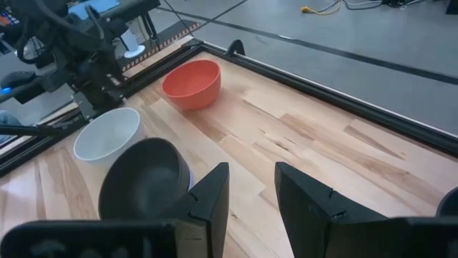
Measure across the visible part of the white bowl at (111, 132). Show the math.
True span ~ 15.0 cm
Opposite edges: (81, 160), (137, 112)
Apparent span = sqrt((137 - 81)**2 + (160 - 112)**2) = 74 px
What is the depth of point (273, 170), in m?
0.415
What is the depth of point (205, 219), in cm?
5.8
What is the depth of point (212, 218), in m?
0.061
